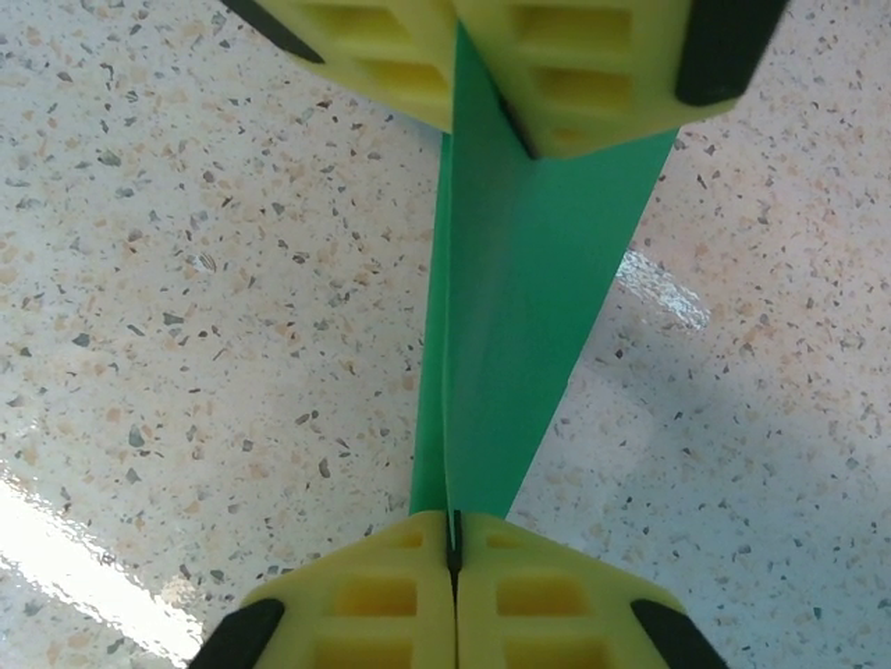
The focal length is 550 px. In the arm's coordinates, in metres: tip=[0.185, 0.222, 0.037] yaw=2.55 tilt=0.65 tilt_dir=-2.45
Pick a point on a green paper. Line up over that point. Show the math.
Green paper: pixel (571, 215)
Where the gripper would land: (433, 522)
Gap right in the image ≈ 0.031 m
Gap up in the image ≈ 0.068 m
Image right, in the arm's axes = (cos(yaw), sin(yaw)) = (cos(2.55), sin(2.55)) = (-0.830, 0.558)
Image up, in the arm's axes = (-sin(yaw), cos(yaw)) = (-0.558, -0.830)
Move = gap right × image right + gap up × image up = 0.031 × (-0.830, 0.558) + 0.068 × (-0.558, -0.830) = (-0.064, -0.039) m
New position = tip + move = (0.185, 0.222) + (-0.064, -0.039) = (0.121, 0.183) m
Length of the move = √((-0.064)² + (-0.039)²) = 0.075 m
Already lined up (within 0.02 m)? 0.075 ≥ 0.02, so no
